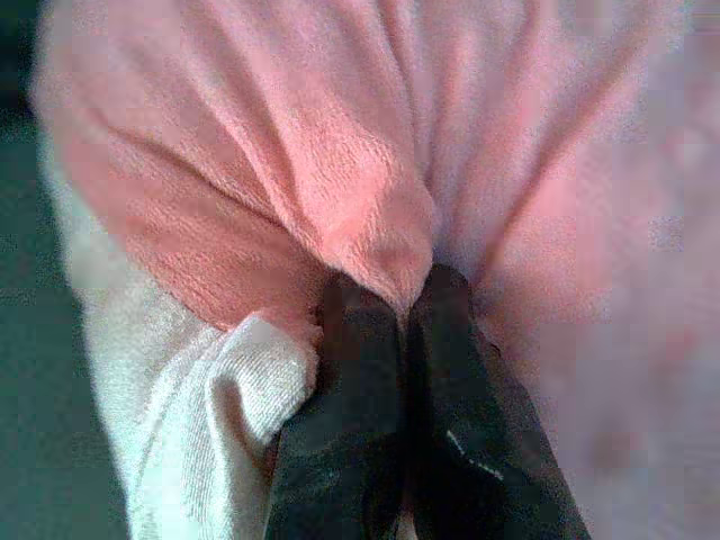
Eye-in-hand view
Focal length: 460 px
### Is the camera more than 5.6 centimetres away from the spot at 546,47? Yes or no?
yes

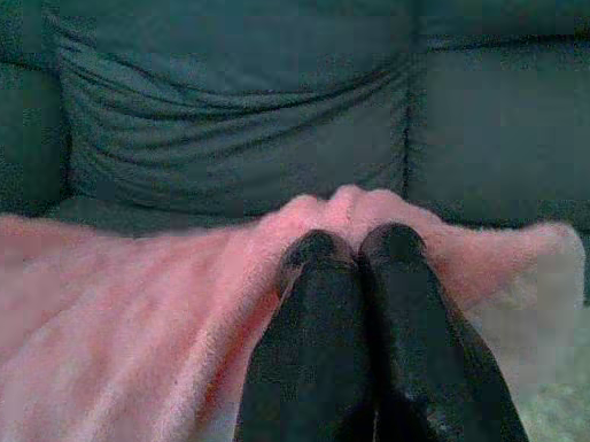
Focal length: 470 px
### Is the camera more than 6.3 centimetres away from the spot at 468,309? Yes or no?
yes

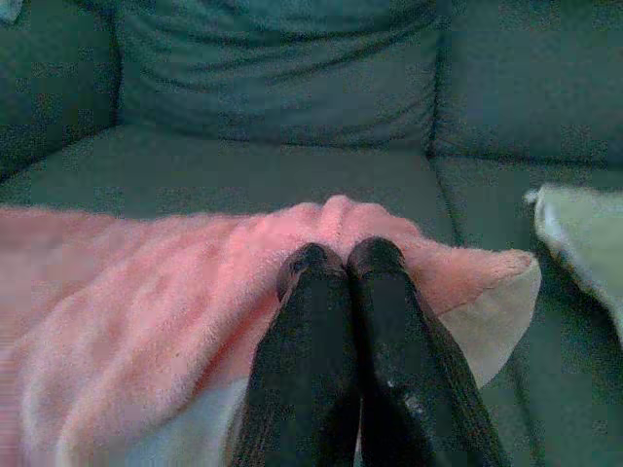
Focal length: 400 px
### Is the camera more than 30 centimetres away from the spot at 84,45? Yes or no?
yes

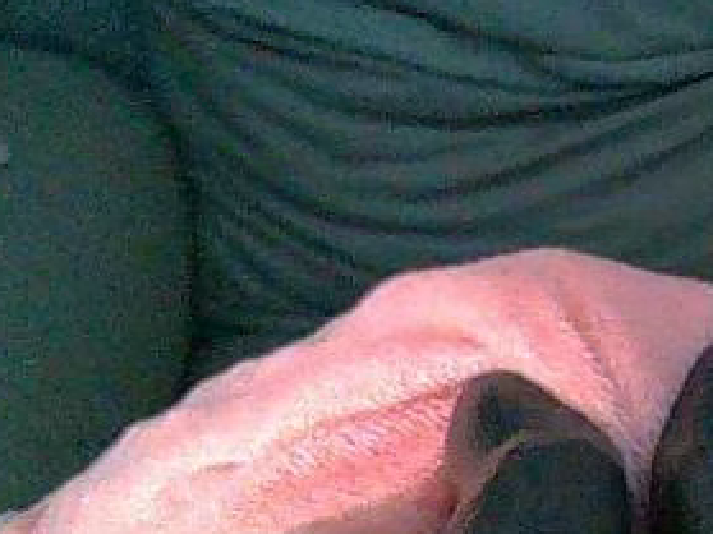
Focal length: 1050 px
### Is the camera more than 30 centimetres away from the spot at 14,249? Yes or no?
yes

